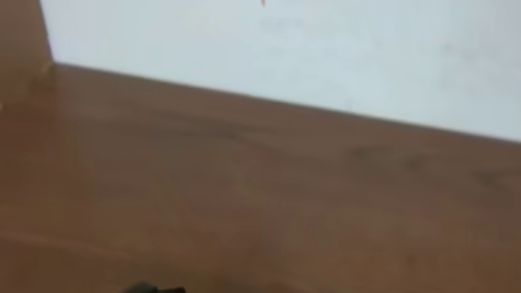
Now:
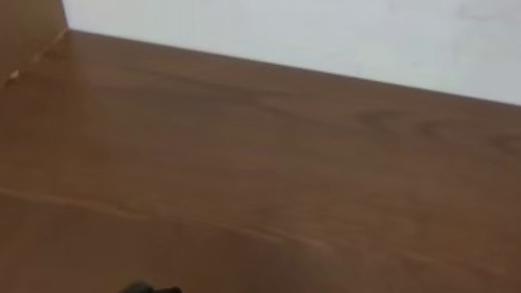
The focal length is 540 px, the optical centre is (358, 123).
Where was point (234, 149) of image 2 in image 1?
[219, 186]
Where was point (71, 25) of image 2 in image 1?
[57, 58]
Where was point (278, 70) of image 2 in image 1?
[266, 103]
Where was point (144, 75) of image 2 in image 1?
[130, 108]
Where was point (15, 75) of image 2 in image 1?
out of view
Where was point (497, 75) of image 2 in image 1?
[485, 109]
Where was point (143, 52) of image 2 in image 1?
[129, 84]
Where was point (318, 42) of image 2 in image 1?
[306, 76]
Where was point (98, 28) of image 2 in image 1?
[85, 62]
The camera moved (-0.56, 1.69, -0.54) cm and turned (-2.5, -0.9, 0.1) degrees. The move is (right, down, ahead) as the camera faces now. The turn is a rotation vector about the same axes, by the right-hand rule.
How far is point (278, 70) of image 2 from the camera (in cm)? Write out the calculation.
In image 1: (266, 103)
Lens distortion: small
Corrected for the turn = (266, 103) rotated by (2.5, 0.9, -0.1) degrees = (274, 80)
Parallax in y = 80 - 70 = 10 px
Pixels from centre = 80 - 123 = -43 px
Depth = (focal length * move down - pixels from centre * move ahead) / parallax = (540 * 1.69 - (-43) * (-0.54)) / 10 = (912.6 - 23.22) / 10 = 889.38 / 10 = 88.9 cm
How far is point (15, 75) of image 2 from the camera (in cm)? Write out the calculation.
In image 1: out of view, so can't triangulate
Estimated depth: about 78.8 cm
